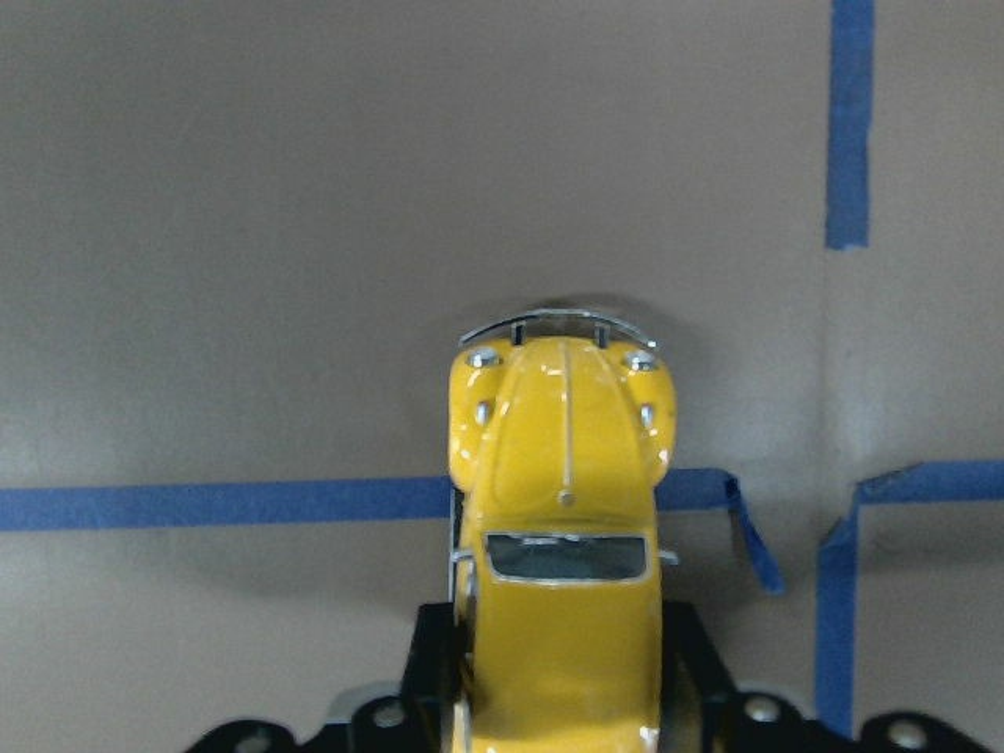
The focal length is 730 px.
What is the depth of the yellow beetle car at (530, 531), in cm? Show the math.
Physical span: about 4.0 cm
Edge pixels: (455, 531), (656, 531)
Span in pixels = 656 - 455 = 201 px
Distance from the camera = focal length * physical span / span in pixels = 730 * 4.0 / 201 = 14.5 cm
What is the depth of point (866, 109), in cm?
17.0
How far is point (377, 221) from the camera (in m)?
0.168
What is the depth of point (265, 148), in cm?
16.5
